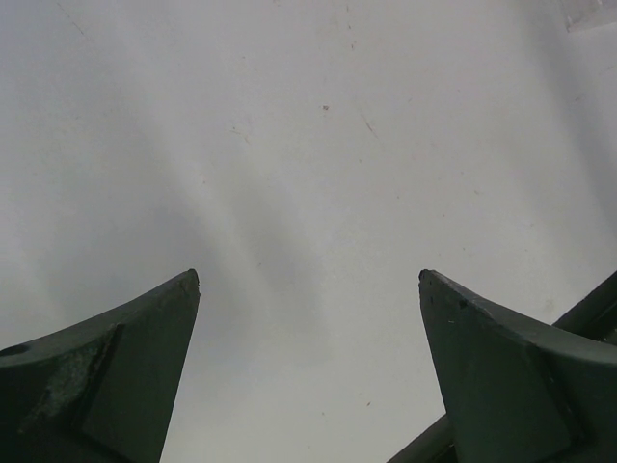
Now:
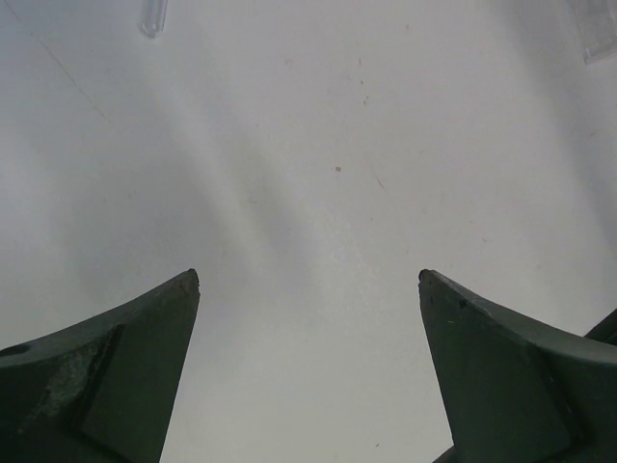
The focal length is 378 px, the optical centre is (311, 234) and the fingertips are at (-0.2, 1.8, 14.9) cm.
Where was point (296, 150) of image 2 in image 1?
[283, 86]
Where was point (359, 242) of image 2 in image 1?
[348, 185]
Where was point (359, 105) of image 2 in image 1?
[346, 49]
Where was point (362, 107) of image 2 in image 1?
[349, 51]
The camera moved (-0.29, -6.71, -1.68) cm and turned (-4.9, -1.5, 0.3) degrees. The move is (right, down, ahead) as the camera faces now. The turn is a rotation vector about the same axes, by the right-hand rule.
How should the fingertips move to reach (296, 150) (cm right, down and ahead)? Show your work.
In image 1: (283, 86)
Lens distortion: small
Without the rotation = (283, 86) rotated by (4.9, 1.5, -0.3) degrees = (291, 48)
Parallax in y = 48 - 150 = -102 px
Pixels from centre = 48 - 234 = -186 px
Depth = (focal length · move down - pixels from centre · move ahead) / parallax = (378 · (-6.71) - (-186) · (-1.68)) / (-102) = (-2536.38 - 312.48) / (-102) = -2848.86 / (-102) = 27.9 cm
Right of the camera = (x - centre x) · depth / focal length = (296 - 311) · 27.9 / 378 = -1.1 cm
Down from the camera = (y - centre y) · depth / focal length = (150 - 234) · 27.9 / 378 = -6.2 cm
From the fingertips = (right, down, depth) - fingertips = (-1.1, -6.2, 27.9) - (-0.2, 1.8, 14.9) = (-0.9, -8.0, 13.0) cm
Would closing now pinch that exact spot? no
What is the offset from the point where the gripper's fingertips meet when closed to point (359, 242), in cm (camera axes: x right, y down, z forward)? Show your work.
In image 1: (348, 185)
Lens distortion: small
Without the rotation = (348, 185) rotated by (4.9, 1.5, -0.3) degrees = (358, 151)
Parallax in y = 151 - 242 = -91 px
Pixels from centre = 151 - 234 = -83 px
Depth = (focal length · move down - pixels from centre · move ahead) / parallax = (378 · (-6.71) - (-83) · (-1.68)) / (-91) = (-2536.38 - 139.44) / (-91) = -2675.82 / (-91) = 29.4 cm
Right of the camera = (x - centre x) · depth / focal length = (359 - 311) · 29.4 / 378 = 3.7 cm
Down from the camera = (y - centre y) · depth / focal length = (242 - 234) · 29.4 / 378 = 0.6 cm
From the fingertips = (right, down, depth) - fingertips = (3.7, 0.6, 29.4) - (-0.2, 1.8, 14.9) = (3.9, -1.2, 14.5) cm
Would closing now pinch that exact spot? no
